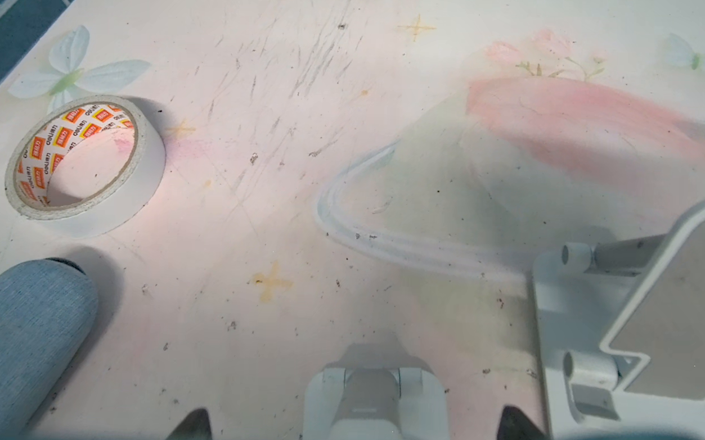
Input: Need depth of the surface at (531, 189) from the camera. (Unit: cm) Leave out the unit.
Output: 22.9
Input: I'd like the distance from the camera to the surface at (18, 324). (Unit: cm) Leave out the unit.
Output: 19.1
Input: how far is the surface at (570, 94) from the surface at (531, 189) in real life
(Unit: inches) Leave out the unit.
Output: 3.2
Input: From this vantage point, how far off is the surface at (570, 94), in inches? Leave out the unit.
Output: 10.1
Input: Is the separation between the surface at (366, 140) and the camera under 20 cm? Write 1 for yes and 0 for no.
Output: 0
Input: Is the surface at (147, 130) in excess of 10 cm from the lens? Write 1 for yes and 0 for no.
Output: 1
